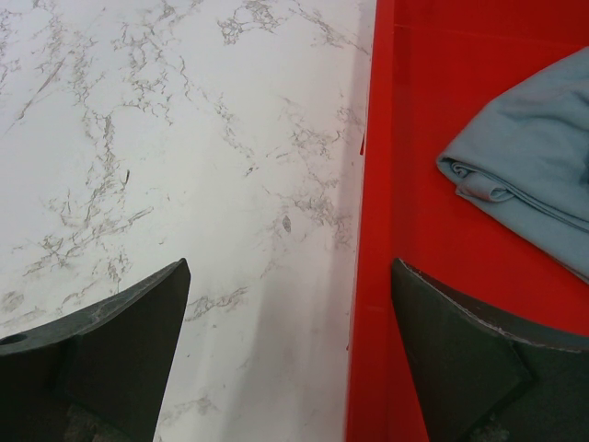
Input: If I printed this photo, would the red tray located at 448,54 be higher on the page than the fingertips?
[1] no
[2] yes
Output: [2]
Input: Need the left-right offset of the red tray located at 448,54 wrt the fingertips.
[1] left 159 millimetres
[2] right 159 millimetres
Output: [2]
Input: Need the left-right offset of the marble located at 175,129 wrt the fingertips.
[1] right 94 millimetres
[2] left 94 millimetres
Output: [2]
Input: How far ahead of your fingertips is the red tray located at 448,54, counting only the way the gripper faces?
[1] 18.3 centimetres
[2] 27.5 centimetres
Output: [2]
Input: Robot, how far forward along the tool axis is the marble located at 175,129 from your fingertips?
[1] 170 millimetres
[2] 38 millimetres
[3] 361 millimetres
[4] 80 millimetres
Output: [1]
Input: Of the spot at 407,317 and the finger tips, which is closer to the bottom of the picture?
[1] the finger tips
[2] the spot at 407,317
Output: [2]
